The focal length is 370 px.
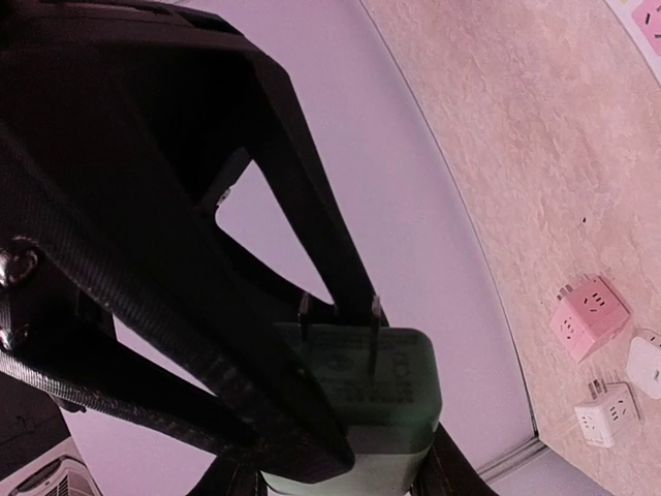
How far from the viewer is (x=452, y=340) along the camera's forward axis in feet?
2.064

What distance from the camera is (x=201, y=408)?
0.065 metres

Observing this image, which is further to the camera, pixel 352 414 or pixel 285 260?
pixel 285 260

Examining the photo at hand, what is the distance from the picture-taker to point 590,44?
21.5cm

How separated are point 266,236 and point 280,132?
56.1 centimetres

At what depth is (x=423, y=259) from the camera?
63.5 cm

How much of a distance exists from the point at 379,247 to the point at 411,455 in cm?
57.4

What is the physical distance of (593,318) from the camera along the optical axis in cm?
29.2

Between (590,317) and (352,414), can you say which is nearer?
(352,414)

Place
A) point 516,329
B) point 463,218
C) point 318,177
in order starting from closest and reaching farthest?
point 318,177, point 516,329, point 463,218

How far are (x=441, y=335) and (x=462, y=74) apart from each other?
438mm

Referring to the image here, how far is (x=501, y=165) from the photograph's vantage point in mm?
442

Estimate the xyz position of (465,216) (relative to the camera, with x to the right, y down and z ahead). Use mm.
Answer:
(245, -59, 639)

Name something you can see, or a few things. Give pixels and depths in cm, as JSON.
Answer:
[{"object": "green box-shaped plug", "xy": [382, 393], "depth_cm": 6.6}, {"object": "pink cube adaptor", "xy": [589, 315], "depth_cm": 29.5}]

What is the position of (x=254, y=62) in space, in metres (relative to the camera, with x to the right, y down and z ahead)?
(-0.018, -0.043, 0.076)

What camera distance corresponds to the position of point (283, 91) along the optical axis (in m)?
0.080

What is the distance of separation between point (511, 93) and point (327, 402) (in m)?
0.409

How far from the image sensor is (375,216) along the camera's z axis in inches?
25.06
